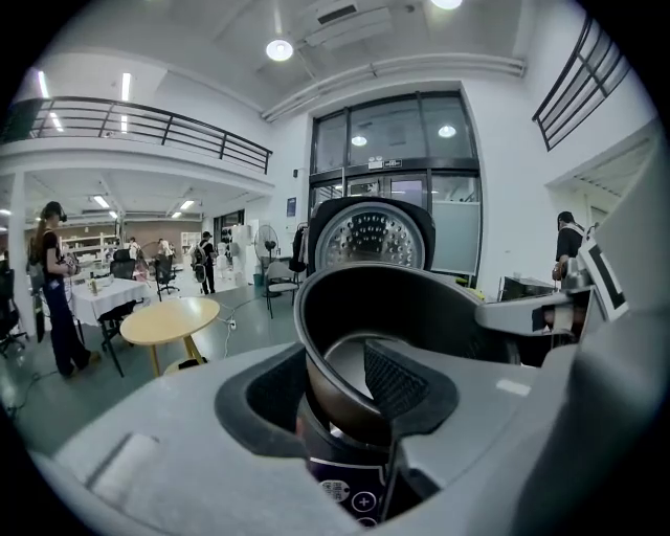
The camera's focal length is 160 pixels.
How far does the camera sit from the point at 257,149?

329.1 centimetres

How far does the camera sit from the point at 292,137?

326.5 centimetres

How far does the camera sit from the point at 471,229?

212.5 centimetres

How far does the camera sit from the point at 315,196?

354.1 centimetres

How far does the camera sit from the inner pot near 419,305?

17.1 centimetres

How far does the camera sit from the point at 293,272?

252.9 centimetres

